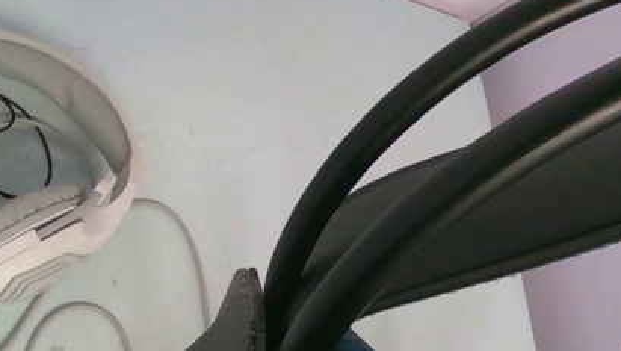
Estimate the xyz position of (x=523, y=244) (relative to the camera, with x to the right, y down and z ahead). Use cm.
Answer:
(3.2, 1.0, 9.8)

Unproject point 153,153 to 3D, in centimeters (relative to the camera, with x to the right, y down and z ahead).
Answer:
(-14.0, -1.9, 57.8)

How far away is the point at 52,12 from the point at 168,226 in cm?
20.9

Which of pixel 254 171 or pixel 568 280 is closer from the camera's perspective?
pixel 254 171

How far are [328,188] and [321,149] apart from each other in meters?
0.598

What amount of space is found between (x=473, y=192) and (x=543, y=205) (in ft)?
0.067

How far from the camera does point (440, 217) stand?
0.284 ft

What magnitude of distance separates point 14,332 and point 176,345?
0.130m

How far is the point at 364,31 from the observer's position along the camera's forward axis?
0.819 meters

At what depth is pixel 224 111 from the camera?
0.642m

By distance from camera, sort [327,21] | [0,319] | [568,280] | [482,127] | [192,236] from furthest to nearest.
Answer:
[482,127] → [568,280] → [327,21] → [192,236] → [0,319]

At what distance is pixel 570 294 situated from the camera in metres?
0.849

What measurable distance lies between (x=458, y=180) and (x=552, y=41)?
35.69 inches

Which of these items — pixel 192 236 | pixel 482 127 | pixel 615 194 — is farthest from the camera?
pixel 482 127

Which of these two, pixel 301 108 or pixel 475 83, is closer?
pixel 301 108

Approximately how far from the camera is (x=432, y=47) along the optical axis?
0.900 metres

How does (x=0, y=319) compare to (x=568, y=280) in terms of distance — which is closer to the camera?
(x=0, y=319)

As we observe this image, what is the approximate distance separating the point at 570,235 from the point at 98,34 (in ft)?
1.818

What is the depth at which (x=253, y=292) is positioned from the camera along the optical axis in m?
0.126

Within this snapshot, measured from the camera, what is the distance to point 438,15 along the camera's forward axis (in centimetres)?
93.4

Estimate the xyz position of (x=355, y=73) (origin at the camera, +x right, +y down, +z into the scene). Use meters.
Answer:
(0.053, -0.121, 0.783)

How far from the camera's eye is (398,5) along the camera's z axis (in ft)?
2.883

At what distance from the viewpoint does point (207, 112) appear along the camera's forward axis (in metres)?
0.629
